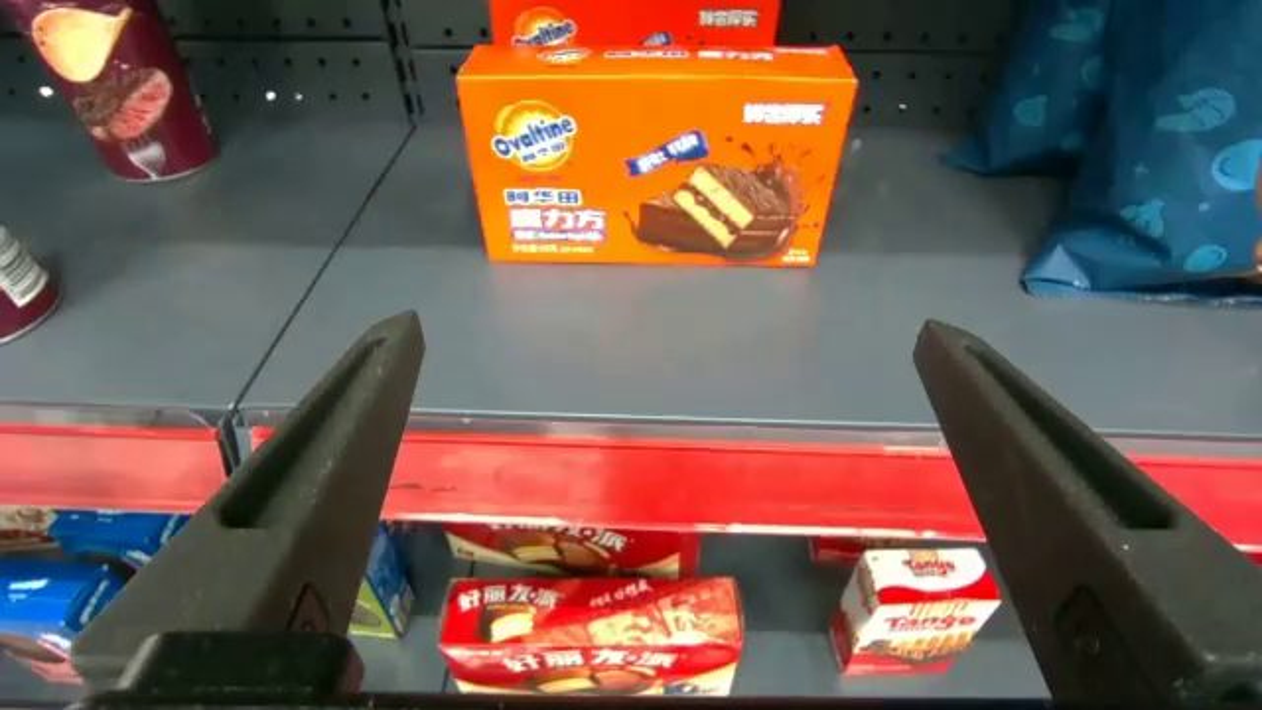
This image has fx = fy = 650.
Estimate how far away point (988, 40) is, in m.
0.461
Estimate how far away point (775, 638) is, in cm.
63.9
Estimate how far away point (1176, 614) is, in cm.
6.5
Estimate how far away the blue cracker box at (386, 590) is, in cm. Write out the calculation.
Physical size: about 8.3 cm
Endpoints: (375, 635), (397, 547)
Size in the image = sqrt((397 - 375)^2 + (635 - 547)^2) = 91 px
Distance = focal length * physical size / size in the image = 650 * 8.3 / 91 = 59.3 cm
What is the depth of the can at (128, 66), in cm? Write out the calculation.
Physical size: about 7.1 cm
Endpoints: (71, 104), (171, 38)
Size in the image = sqrt((171 - 71)^2 + (104 - 38)^2) = 120 px
Distance = focal length * physical size / size in the image = 650 * 7.1 / 120 = 38.5 cm
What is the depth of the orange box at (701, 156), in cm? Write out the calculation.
Physical size: about 18.1 cm
Endpoints: (470, 156), (839, 156)
Size in the image = 839 - 470 = 369 px
Distance = focal length * physical size / size in the image = 650 * 18.1 / 369 = 31.9 cm
